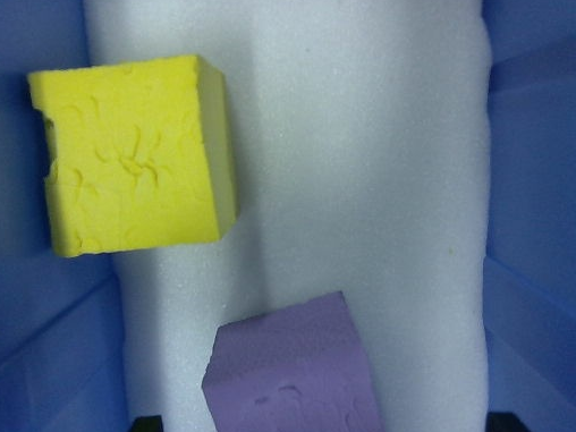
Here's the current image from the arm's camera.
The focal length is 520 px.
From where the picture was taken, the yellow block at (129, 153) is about 164 millimeters away.
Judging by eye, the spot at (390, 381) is 229 millimeters from the camera.
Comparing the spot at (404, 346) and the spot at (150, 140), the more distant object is the spot at (404, 346).
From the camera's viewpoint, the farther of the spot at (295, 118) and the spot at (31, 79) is the spot at (295, 118).
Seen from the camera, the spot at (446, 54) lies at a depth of 209 millimeters.
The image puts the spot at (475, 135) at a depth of 214 millimeters.
